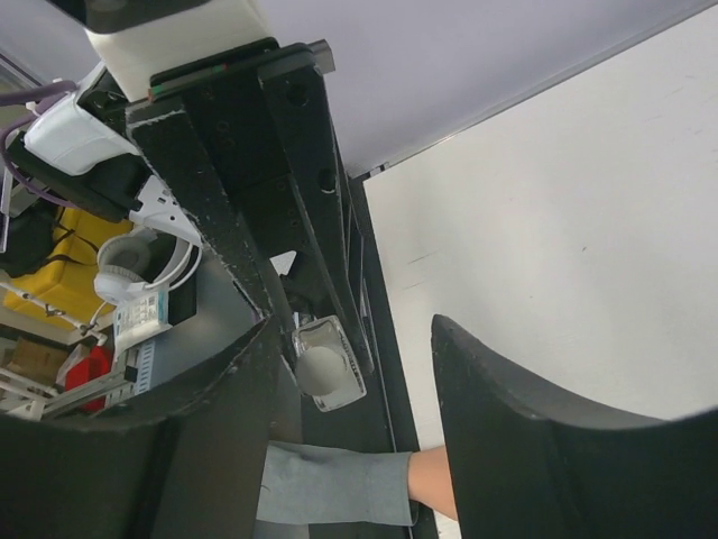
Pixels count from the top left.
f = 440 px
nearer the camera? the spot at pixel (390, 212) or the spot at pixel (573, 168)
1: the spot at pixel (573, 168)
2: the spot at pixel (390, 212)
1: the spot at pixel (573, 168)
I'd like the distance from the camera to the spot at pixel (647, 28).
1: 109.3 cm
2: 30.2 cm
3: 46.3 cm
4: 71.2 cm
4: 71.2 cm
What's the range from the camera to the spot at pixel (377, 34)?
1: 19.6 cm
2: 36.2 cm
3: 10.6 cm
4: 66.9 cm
4: 66.9 cm
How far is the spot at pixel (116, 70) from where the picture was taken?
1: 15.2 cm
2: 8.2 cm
1: 15.2 cm
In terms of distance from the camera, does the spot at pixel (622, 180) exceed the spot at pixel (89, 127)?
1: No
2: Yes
2: Yes
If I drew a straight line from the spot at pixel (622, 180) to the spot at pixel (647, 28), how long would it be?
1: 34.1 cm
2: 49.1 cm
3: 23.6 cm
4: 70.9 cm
1: 34.1 cm
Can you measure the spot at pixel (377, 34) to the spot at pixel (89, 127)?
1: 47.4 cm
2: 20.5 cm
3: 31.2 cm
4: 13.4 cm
1: 47.4 cm
